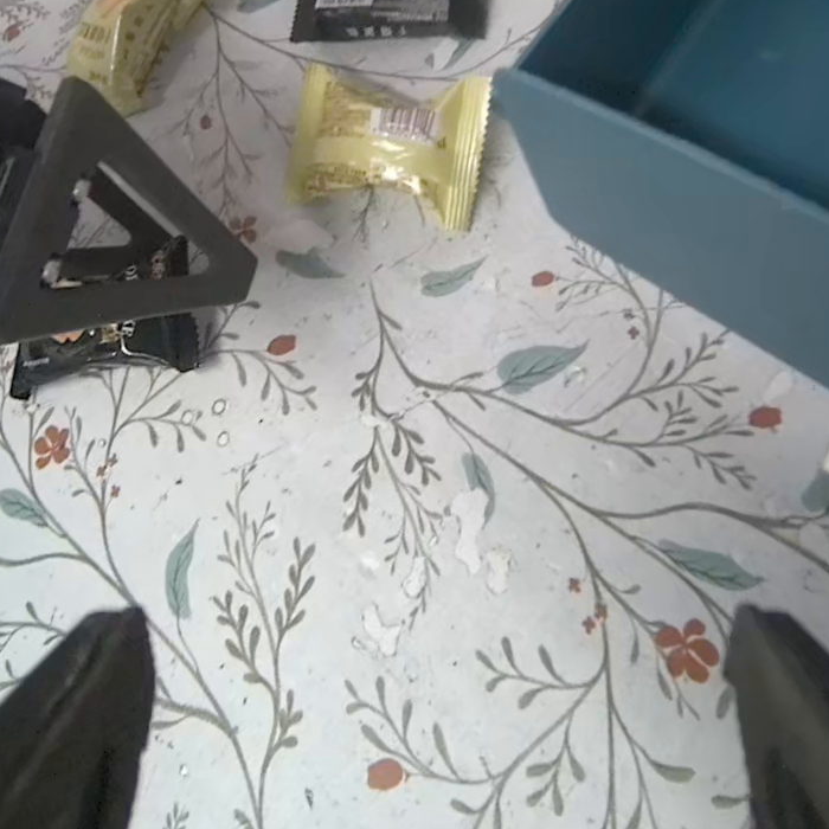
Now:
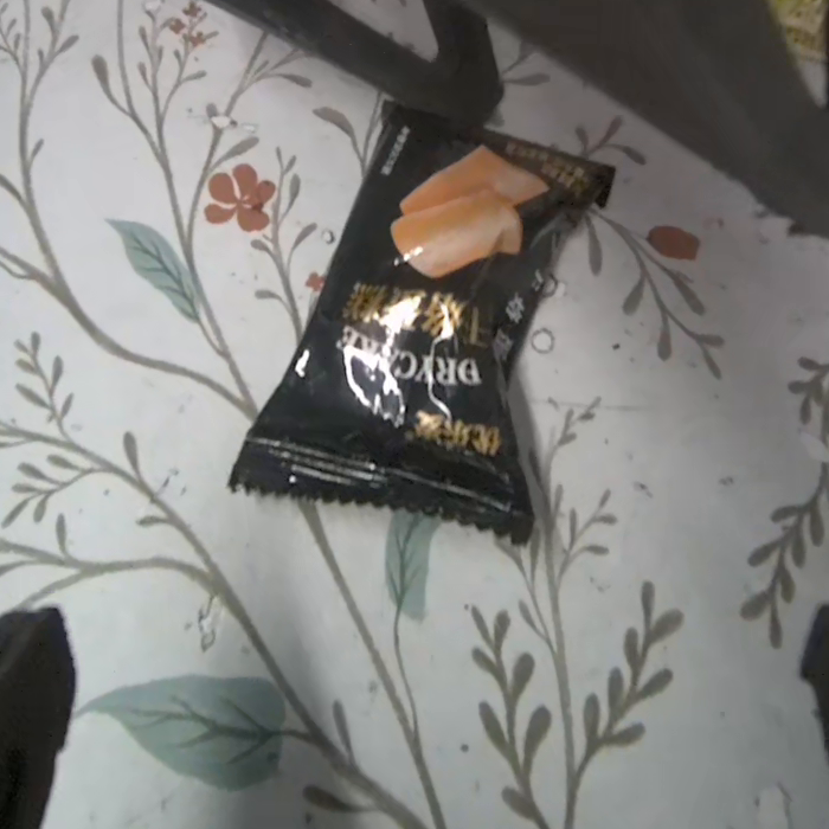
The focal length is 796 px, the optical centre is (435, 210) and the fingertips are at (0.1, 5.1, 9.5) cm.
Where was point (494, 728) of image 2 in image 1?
[233, 649]
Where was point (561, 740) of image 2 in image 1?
[266, 638]
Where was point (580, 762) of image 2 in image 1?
[277, 642]
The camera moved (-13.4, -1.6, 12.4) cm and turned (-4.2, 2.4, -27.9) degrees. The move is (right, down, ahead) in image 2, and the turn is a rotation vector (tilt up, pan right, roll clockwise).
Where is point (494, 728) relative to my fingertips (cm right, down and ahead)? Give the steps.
Same point in image 1: (233, 649)
Lens distortion: small
Without the rotation = (233, 649) rotated by (4.2, -2.4, 27.9) degrees = (39, 435)
Parallax in x = 39 - 494 = -455 px
Pixels from centre = 39 - 435 = -396 px
Depth = (focal length · move right - pixels from centre · move ahead) / parallax = (796 · (-13.4) - (-396) · 12.4) / (-455) = (-10666.4 - (-4910.4)) / (-455) = -5756 / (-455) = 12.7 cm
Right of the camera ≈ 0.9 cm
Down from the camera ≈ 7.7 cm
Offset = (right, down, depth) - fingertips = (0.9, 7.7, 12.7) - (0.1, 5.1, 9.5) = (0.8, 2.6, 3.2) cm
Is that point where the fingertips would close? no
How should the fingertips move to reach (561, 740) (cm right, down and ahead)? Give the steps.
Same point in image 1: (266, 638)
Lens distortion: small
Without the rotation = (266, 638) rotated by (4.2, -2.4, 27.9) degrees = (73, 441)
Parallax in x = 73 - 561 = -488 px
Pixels from centre = 73 - 435 = -362 px
Depth = (focal length · move right - pixels from centre · move ahead) / parallax = (796 · (-13.4) - (-362) · 12.4) / (-488) = (-10666.4 - (-4488.8)) / (-488) = -6177.6 / (-488) = 12.7 cm
Right of the camera ≈ 2.0 cm
Down from the camera ≈ 7.9 cm
Offset = (right, down, depth) - fingertips = (2.0, 7.9, 12.7) - (0.1, 5.1, 9.5) = (1.9, 2.8, 3.2) cm
Is that point where the fingertips would close? no
